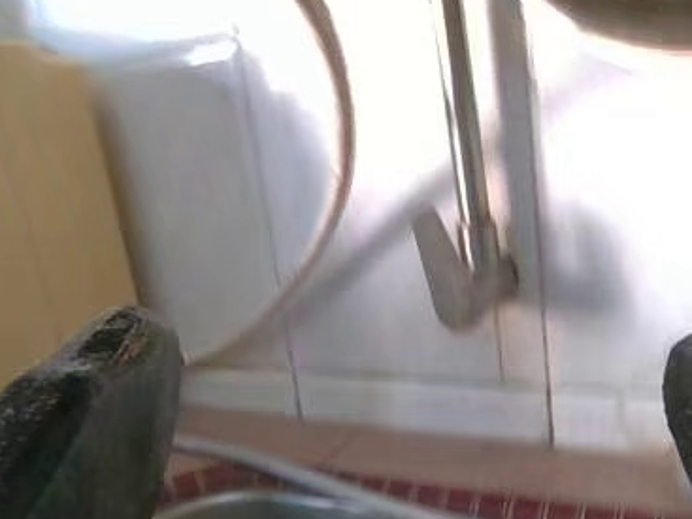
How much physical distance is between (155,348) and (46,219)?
456mm

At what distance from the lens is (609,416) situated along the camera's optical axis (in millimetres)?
439

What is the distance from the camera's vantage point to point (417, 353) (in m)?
0.50

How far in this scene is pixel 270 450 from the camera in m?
0.51

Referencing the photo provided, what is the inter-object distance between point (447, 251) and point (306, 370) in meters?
0.20

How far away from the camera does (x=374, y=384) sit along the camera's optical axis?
520 mm

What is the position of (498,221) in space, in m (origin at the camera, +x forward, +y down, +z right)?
(0.445, -0.022, 0.090)

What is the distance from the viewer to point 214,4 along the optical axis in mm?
516

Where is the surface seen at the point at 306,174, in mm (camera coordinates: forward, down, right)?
(509, -56, -26)

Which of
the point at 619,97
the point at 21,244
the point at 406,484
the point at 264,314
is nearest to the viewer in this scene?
the point at 619,97

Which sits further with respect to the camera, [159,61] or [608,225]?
[159,61]

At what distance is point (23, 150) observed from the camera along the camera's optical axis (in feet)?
1.63

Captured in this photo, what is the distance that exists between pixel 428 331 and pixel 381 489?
0.352ft

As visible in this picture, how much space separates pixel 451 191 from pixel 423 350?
0.350 feet

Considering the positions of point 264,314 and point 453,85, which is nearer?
point 453,85

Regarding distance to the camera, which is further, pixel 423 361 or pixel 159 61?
pixel 159 61

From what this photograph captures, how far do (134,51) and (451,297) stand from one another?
31.3 centimetres

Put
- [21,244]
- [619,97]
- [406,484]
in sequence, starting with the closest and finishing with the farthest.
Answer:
1. [619,97]
2. [406,484]
3. [21,244]

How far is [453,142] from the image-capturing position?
0.42 m

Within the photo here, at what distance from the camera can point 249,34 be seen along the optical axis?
508 mm

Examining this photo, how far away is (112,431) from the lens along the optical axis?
0.07m

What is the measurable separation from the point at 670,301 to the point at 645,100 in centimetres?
10.8

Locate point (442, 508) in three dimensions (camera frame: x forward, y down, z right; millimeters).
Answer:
(415, 139, 54)
